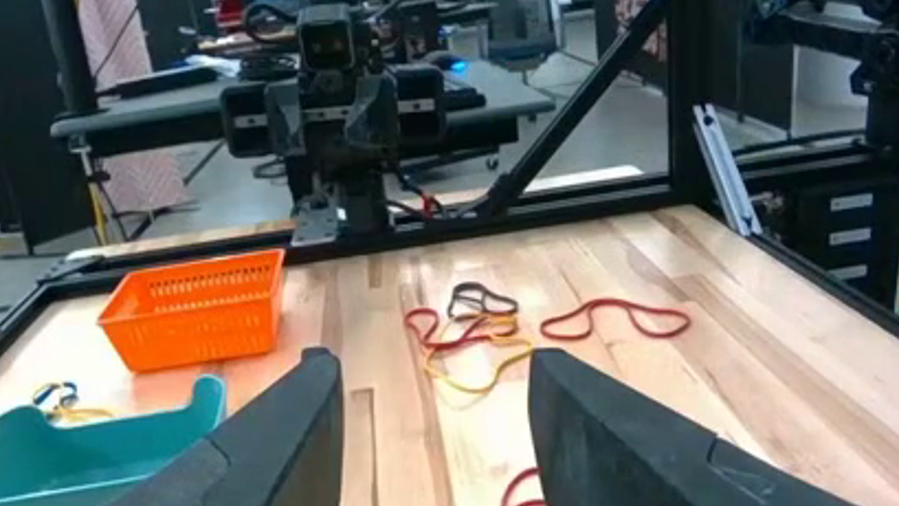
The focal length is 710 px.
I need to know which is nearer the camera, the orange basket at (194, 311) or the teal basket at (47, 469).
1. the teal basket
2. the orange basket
1. the teal basket
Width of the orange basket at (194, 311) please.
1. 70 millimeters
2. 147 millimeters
2. 147 millimeters
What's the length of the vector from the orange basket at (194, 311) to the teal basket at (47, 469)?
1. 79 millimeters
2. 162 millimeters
2. 162 millimeters
